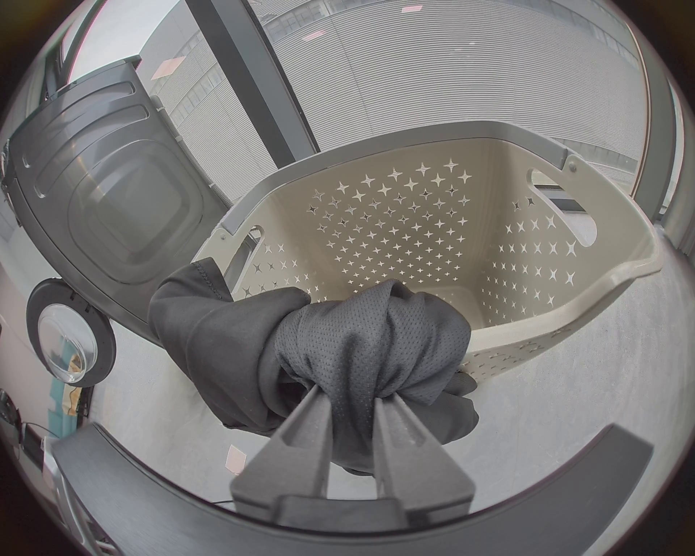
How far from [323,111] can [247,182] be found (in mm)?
420

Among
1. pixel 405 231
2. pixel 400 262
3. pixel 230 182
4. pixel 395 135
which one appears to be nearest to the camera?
pixel 395 135

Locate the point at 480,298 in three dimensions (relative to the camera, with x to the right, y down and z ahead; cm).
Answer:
(27.3, 4.3, 33.8)

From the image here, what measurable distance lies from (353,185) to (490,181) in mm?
192

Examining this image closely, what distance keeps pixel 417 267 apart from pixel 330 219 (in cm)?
19.5

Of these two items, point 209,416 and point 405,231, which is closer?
point 405,231

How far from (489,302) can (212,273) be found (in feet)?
1.40

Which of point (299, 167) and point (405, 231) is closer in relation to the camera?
point (299, 167)

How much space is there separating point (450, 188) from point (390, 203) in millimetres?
90

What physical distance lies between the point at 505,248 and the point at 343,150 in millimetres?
272

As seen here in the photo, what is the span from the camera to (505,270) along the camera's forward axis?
23.9 cm

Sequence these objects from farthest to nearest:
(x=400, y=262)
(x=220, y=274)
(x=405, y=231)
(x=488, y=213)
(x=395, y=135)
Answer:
1. (x=400, y=262)
2. (x=405, y=231)
3. (x=488, y=213)
4. (x=395, y=135)
5. (x=220, y=274)

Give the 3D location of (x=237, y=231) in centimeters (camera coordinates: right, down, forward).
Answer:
(-14.7, -6.2, 22.4)

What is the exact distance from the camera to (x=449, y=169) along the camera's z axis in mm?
212

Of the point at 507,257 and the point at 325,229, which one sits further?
the point at 325,229

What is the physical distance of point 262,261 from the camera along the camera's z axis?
0.867ft

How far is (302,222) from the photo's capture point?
0.31 m

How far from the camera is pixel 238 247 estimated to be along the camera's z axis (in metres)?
0.22

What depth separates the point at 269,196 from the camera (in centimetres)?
26.4

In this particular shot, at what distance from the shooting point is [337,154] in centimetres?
22.7

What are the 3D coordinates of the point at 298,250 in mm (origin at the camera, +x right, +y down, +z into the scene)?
(-89, -50, 332)

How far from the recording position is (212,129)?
1.616 ft

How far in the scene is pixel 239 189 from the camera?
27.71 inches
